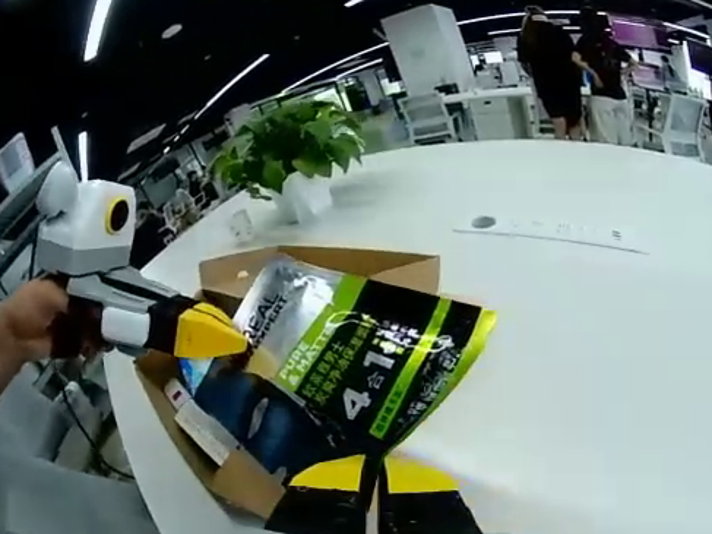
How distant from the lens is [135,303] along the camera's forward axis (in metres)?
0.154

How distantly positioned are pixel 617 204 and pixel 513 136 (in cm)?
269.2

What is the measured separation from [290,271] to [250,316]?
0.133 feet

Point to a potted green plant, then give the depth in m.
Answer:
(288,155), 0.641 m

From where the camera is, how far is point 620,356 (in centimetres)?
19.3

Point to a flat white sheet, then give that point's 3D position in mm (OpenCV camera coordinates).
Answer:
(554, 231), at (284, -61, 379)

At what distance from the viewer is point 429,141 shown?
3.069 m

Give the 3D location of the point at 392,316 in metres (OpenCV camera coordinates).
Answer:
(0.018, 0.024, 0.150)

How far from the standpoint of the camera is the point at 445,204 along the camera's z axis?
0.570 m

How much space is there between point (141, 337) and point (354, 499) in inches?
6.16

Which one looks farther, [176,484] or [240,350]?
[176,484]

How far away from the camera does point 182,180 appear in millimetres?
5519

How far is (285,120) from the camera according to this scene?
618 mm

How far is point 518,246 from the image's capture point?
0.382 meters

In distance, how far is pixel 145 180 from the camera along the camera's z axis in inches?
201.54

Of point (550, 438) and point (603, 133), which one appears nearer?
point (550, 438)

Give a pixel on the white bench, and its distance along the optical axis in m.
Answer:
(620, 360), 0.190 m

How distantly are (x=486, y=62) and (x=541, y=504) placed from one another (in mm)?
6117

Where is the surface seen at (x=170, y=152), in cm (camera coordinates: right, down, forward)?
(-382.8, -250.4, 528.7)

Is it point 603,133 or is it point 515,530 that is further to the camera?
point 603,133
